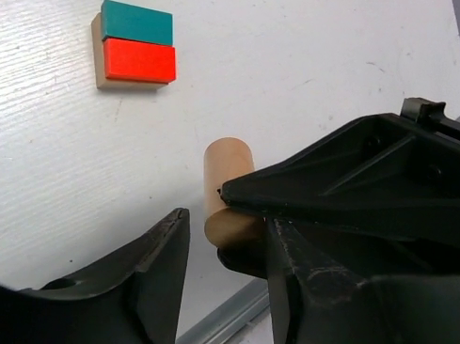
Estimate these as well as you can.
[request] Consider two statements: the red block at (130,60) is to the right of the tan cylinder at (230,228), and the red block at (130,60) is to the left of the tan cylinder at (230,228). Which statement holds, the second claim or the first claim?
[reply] the second claim
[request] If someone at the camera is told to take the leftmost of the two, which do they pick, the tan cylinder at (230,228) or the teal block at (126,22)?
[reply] the teal block
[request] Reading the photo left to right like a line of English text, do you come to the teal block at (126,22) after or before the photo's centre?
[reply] before
